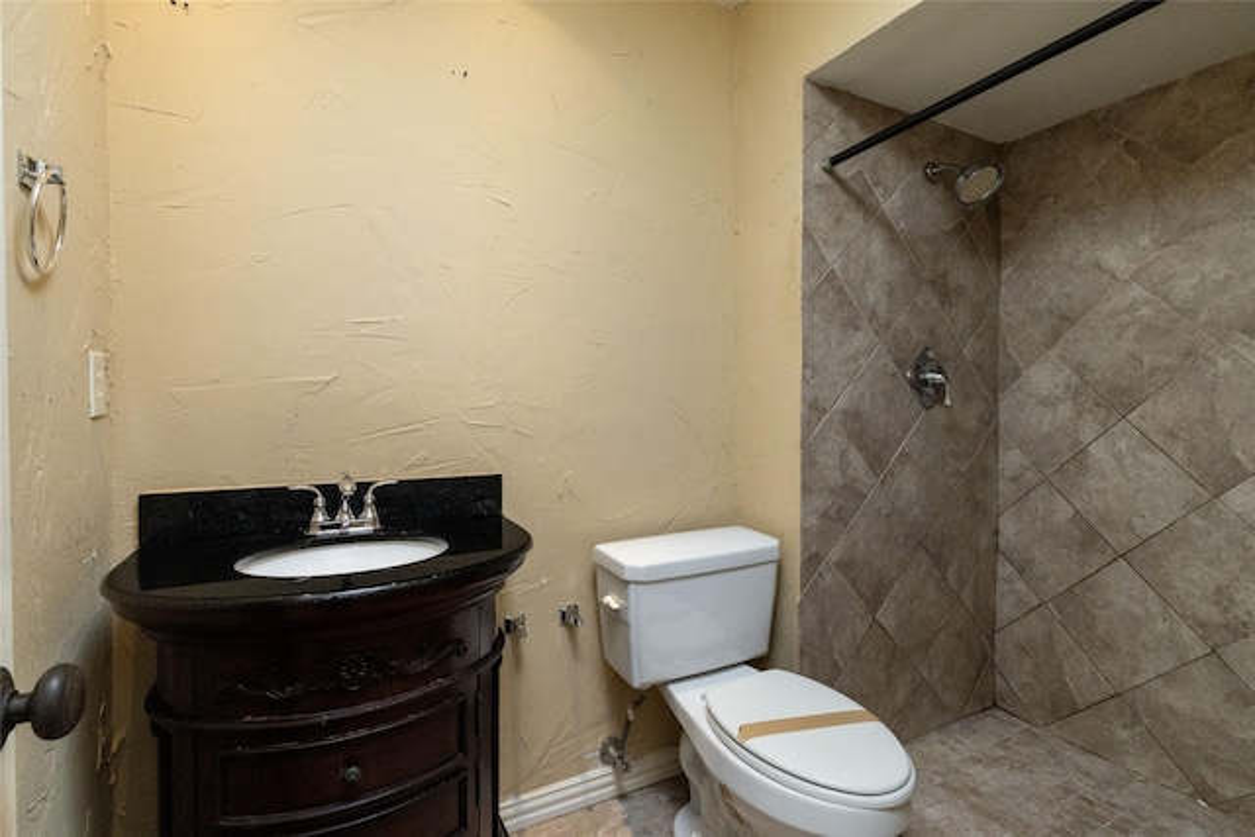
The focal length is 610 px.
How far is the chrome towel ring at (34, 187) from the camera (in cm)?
87.0
